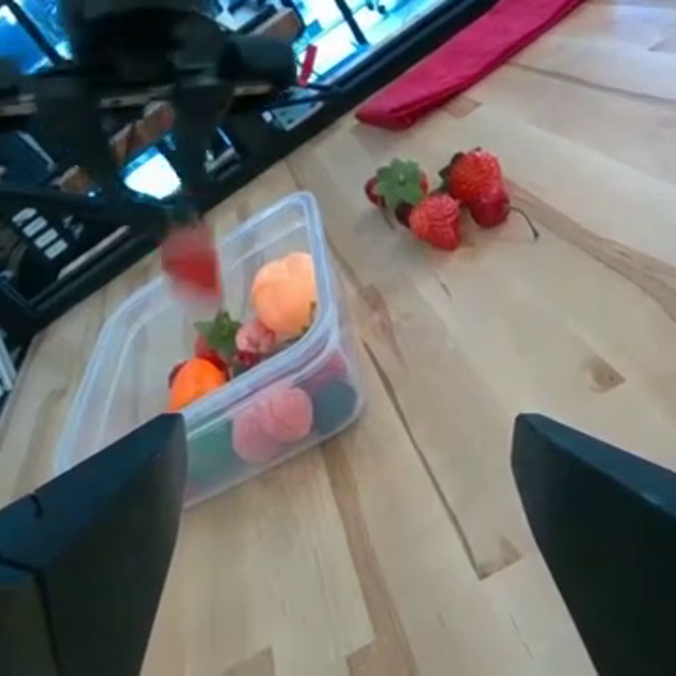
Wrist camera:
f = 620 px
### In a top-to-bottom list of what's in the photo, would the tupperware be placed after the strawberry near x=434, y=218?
yes

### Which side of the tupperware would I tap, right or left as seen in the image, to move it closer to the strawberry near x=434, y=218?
left

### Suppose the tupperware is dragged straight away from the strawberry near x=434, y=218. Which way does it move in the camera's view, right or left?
left

